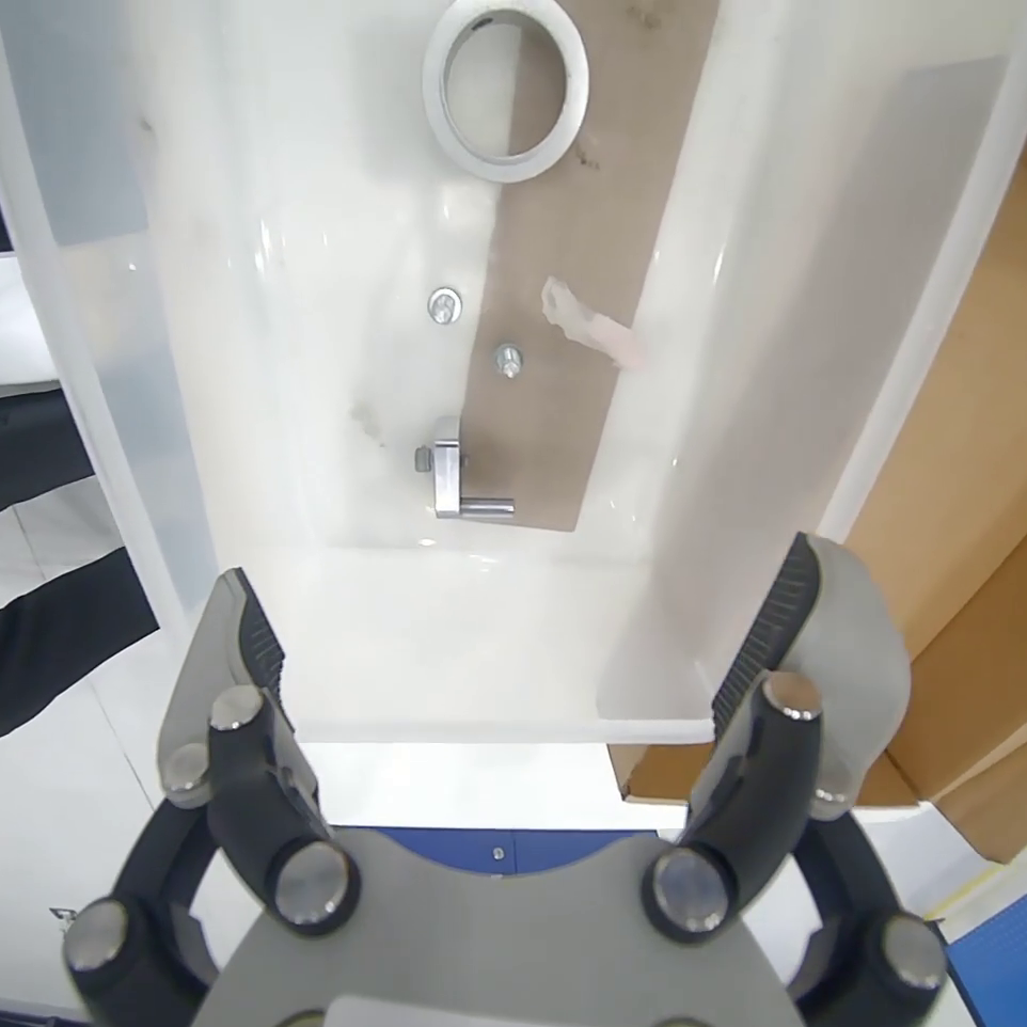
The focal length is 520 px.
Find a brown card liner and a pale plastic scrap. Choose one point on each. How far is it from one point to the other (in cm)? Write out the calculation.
Brown card liner: pixel (585, 247), depth ~ 18.4 cm
Pale plastic scrap: pixel (590, 325), depth ~ 19.9 cm
Offset across the image ~ 2.3 cm
Depth offset = 19.9 - 18.4 = 1.5 cm
Straight-line distance = sqrt(offset across the image**2 + depth offset**2) = sqrt(2.3**2 + 1.5**2) = 2.7 cm
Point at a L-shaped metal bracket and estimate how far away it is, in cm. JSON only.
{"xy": [451, 485], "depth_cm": 21.5}
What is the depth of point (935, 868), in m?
2.37
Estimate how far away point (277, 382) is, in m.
0.20
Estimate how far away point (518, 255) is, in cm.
18.4
